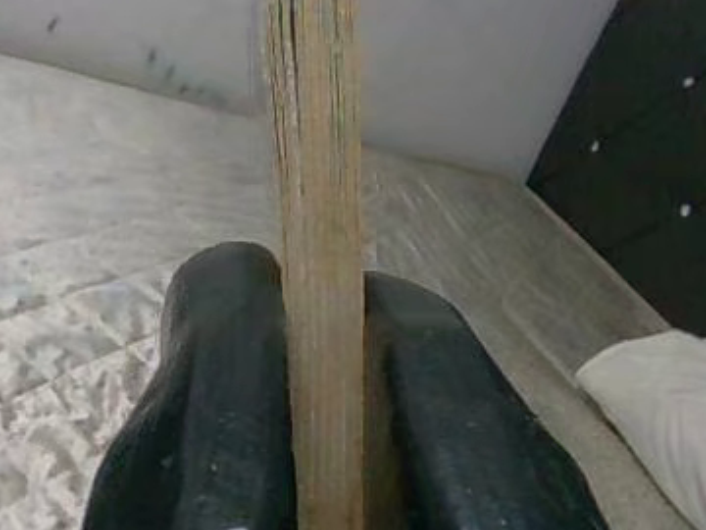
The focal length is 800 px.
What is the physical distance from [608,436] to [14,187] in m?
0.771

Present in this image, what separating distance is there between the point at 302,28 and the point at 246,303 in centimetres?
2.7

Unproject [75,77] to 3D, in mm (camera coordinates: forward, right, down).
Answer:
(1310, -470, -319)

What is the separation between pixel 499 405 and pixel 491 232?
135.4 cm

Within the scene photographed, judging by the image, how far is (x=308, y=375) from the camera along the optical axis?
7.2 cm

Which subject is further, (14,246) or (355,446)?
(14,246)

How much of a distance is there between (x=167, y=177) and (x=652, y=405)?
68.1 cm

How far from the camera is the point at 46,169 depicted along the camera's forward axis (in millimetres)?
1002

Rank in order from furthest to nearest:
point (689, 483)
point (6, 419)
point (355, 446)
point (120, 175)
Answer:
1. point (120, 175)
2. point (689, 483)
3. point (6, 419)
4. point (355, 446)

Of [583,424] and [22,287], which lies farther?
[583,424]

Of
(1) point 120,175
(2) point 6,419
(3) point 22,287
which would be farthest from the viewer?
(1) point 120,175

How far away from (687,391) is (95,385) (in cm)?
64.7

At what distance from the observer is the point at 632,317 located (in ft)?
4.309

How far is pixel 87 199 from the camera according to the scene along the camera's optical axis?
0.977 meters

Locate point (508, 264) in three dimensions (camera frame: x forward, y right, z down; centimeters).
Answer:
(131.5, 24.7, -0.2)

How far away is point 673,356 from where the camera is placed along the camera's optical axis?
989mm

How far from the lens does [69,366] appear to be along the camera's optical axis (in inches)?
27.71

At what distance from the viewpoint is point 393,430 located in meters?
0.066

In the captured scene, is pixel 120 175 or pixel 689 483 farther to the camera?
pixel 120 175

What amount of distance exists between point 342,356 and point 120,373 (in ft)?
2.266

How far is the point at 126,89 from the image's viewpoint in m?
1.352

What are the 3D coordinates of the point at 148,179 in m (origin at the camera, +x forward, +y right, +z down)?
(1.086, -0.283, -0.118)

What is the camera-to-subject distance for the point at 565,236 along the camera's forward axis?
4.960 feet
